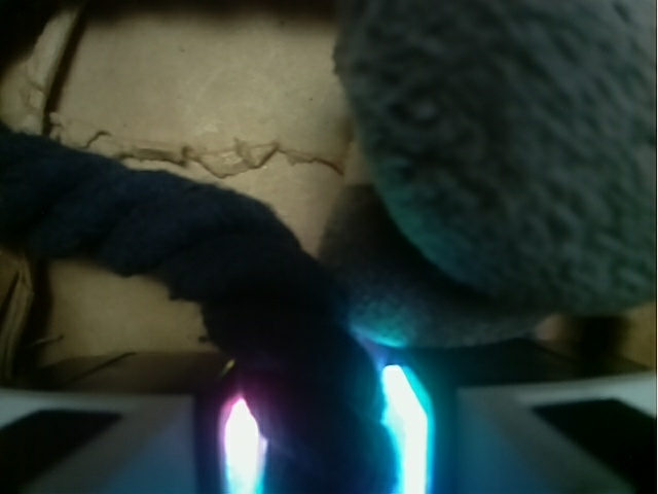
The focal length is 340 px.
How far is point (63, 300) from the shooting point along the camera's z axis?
0.182 ft

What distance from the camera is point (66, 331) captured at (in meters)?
0.056

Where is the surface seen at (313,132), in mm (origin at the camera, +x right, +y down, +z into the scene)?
(0, -21, 58)

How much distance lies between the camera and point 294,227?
0.190 ft

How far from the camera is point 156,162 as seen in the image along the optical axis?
2.21 inches

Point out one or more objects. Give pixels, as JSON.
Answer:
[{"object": "dark rope", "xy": [155, 221]}]

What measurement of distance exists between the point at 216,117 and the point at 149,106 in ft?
0.037

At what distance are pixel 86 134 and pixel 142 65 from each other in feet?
0.049

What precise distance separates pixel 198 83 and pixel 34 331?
0.051 meters

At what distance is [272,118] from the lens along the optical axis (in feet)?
0.189

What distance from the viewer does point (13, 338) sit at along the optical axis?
5.3cm

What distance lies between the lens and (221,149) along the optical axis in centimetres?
5.7

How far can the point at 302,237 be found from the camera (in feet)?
0.191

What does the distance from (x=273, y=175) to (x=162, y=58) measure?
0.028 metres

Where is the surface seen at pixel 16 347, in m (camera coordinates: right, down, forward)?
(-0.051, 0.016, 0.054)
